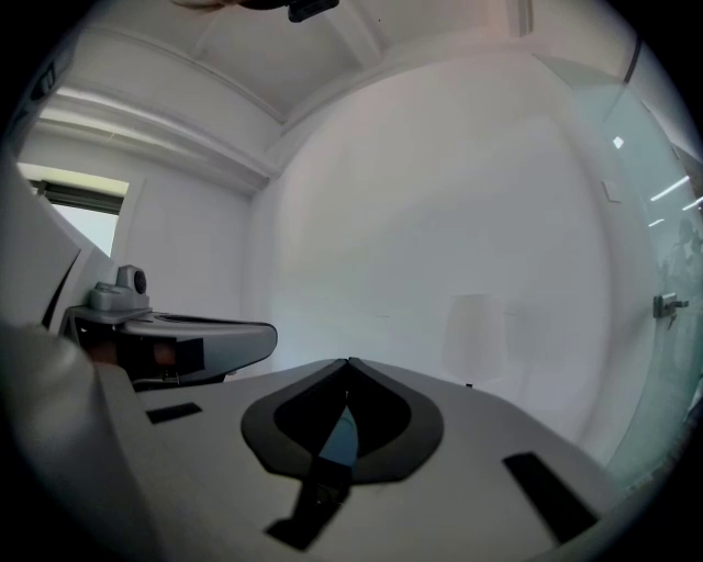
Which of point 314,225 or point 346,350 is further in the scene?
point 314,225

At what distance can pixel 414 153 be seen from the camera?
0.625m

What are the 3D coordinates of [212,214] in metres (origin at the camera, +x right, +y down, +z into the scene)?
(-1.211, -0.555, 1.122)

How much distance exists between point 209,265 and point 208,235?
0.252 m

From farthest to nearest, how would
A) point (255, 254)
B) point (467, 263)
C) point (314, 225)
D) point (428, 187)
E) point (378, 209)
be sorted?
point (255, 254)
point (314, 225)
point (378, 209)
point (428, 187)
point (467, 263)

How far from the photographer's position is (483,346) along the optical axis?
0.388m

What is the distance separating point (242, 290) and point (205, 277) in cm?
32.9

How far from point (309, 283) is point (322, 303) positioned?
0.458 ft

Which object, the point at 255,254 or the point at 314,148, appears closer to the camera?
the point at 314,148

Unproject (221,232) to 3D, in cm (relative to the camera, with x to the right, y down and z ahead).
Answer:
(-114.9, -40.9, 119.5)

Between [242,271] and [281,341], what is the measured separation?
79.8 cm

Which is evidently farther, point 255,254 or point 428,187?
point 255,254

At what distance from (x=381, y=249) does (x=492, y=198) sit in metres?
0.482

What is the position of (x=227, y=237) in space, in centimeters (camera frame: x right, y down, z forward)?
(-110.8, -36.6, 124.2)

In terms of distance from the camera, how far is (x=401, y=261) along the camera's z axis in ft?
2.093

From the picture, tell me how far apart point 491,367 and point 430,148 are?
0.875 meters

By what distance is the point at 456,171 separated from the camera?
53.5cm

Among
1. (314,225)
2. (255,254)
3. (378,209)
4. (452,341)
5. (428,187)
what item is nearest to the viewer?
(452,341)

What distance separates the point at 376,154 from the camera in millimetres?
723

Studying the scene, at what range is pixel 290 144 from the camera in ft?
3.786

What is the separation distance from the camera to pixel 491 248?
1.553 feet

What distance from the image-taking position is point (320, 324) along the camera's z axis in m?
0.824

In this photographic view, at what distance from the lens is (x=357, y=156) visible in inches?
30.68
